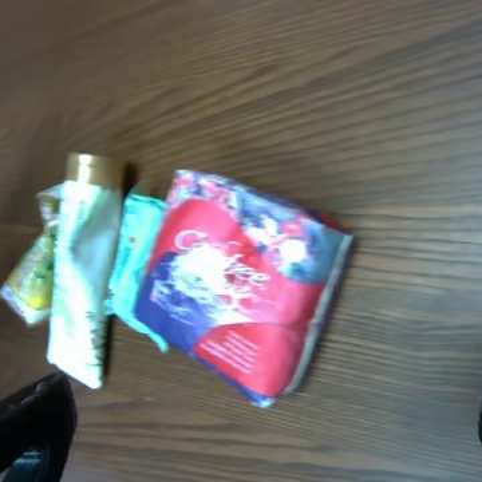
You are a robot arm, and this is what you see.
Question: If someone said the gold cap at x=93, y=169 is to the right of the packet at x=249, y=253 in this photo, would they be right?
Answer: no

Question: If we want the gold cap at x=93, y=169 and the packet at x=249, y=253 less likely to touch, which way should the packet at x=249, y=253 be nudged sideways in the picture, right or left?
Answer: right

